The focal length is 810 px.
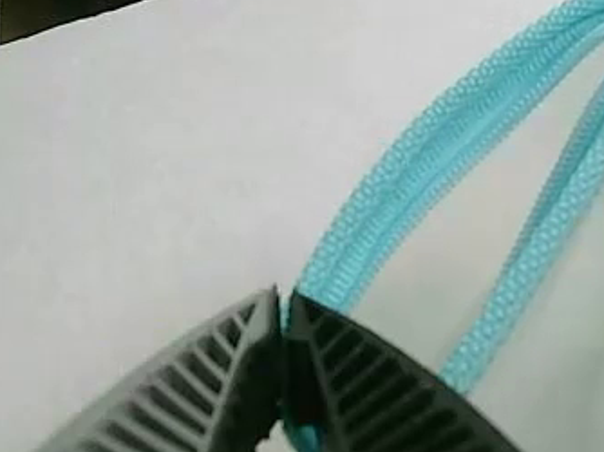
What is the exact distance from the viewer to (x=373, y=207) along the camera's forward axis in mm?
154

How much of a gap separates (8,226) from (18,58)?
0.171 meters

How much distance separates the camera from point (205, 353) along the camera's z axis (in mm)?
122

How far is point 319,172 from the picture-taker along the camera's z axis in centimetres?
50.0

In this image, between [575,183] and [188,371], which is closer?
[188,371]

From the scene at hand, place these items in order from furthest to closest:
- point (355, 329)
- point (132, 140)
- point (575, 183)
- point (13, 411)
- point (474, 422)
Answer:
point (132, 140) → point (13, 411) → point (575, 183) → point (355, 329) → point (474, 422)

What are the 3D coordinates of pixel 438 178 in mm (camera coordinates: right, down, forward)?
(27, -9, 158)

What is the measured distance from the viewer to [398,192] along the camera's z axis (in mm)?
155

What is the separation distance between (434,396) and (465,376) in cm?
4.6

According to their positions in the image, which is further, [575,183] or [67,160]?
[67,160]

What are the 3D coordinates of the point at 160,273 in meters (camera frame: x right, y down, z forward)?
(-0.083, 0.028, 0.487)

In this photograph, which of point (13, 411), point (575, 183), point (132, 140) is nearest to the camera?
point (575, 183)

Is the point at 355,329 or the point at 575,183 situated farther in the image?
the point at 575,183

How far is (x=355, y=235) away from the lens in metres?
0.152

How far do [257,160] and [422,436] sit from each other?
42.4 centimetres

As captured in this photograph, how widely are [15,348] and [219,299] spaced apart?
122mm

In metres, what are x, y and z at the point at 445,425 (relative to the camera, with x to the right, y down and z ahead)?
(0.018, 0.024, 0.102)

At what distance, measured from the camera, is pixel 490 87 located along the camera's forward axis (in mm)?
161

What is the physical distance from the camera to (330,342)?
0.125m

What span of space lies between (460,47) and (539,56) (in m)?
0.379

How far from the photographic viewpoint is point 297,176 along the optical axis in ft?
1.647

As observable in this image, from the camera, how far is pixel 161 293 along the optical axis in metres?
0.478

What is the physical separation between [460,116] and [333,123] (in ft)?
1.194
